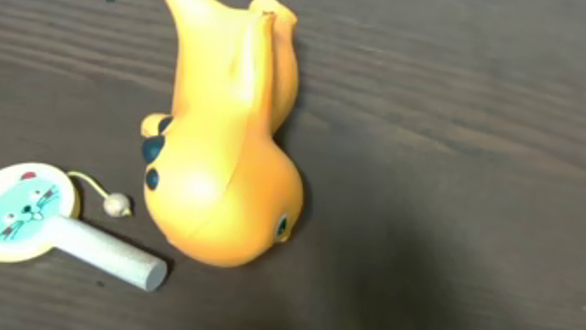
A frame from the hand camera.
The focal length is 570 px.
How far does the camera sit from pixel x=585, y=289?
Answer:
26.8 centimeters or so.
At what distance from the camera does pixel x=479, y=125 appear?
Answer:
It's about 32.6 centimeters away.
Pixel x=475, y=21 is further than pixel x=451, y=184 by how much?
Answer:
7.3 centimeters, approximately.
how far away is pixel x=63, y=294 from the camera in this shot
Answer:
That's 27.0 centimeters.
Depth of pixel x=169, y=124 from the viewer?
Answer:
Its depth is about 25.2 centimeters.
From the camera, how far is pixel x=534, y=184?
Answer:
30.4 centimeters.
